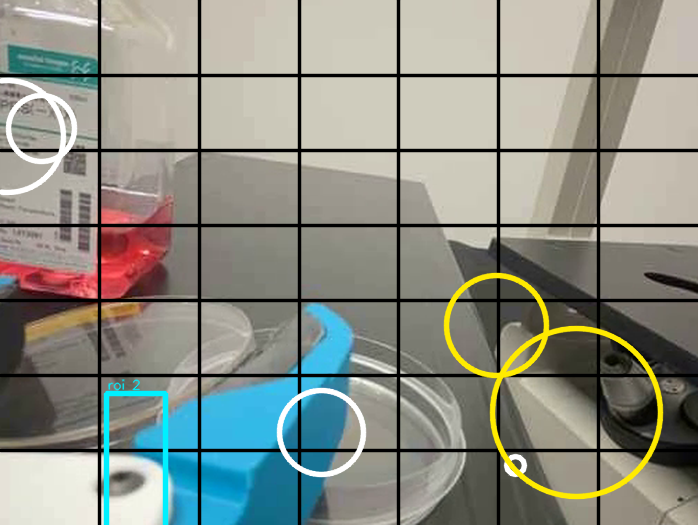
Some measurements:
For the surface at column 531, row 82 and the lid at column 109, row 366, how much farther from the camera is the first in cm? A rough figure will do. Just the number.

77

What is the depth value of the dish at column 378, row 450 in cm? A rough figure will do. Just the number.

20

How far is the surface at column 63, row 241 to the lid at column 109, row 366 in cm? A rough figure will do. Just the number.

8

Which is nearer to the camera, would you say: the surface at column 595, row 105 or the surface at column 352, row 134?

surface at column 595, row 105

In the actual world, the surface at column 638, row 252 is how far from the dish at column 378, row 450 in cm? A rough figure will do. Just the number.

28

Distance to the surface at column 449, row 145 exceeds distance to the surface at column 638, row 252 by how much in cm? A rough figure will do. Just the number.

62

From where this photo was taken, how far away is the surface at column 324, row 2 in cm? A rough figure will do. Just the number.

95

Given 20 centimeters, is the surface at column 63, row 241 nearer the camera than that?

nope

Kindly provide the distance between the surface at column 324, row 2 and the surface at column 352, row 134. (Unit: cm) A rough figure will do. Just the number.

21

